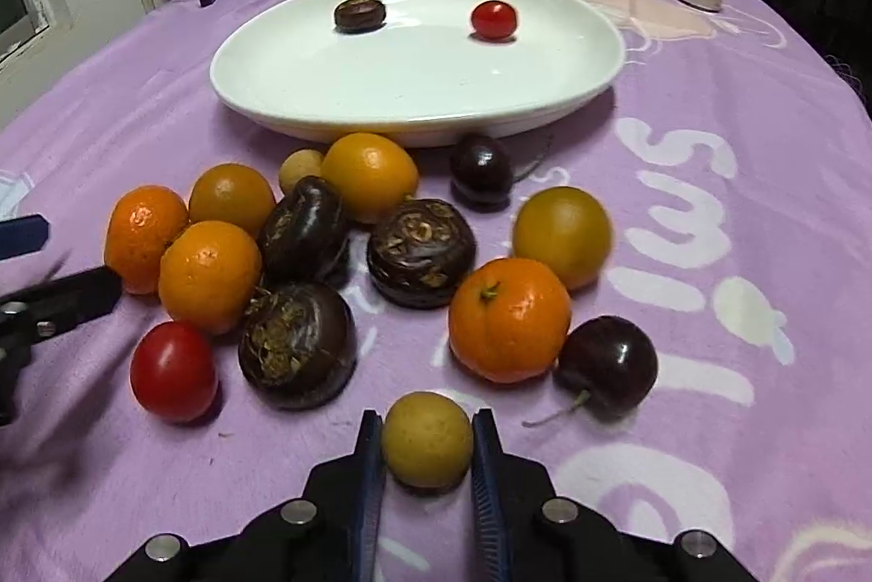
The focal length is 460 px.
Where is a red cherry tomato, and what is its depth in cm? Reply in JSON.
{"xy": [173, 375], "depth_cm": 12.4}
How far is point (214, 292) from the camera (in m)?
0.14
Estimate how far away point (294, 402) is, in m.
0.13
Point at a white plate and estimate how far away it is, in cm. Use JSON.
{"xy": [418, 81], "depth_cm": 24.8}
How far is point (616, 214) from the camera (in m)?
0.19
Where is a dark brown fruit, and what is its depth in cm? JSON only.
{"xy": [422, 250], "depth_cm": 15.3}
